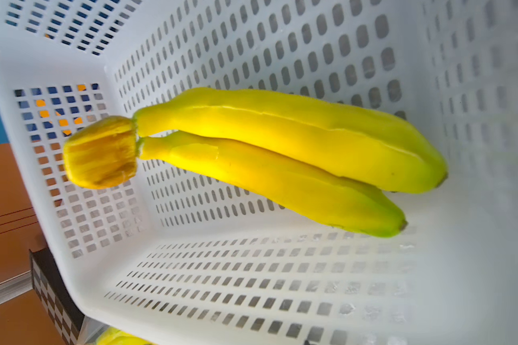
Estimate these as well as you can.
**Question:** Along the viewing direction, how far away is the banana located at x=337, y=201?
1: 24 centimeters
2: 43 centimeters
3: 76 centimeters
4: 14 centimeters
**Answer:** 4

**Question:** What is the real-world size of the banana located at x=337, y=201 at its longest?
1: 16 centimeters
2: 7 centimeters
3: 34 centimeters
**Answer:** 1

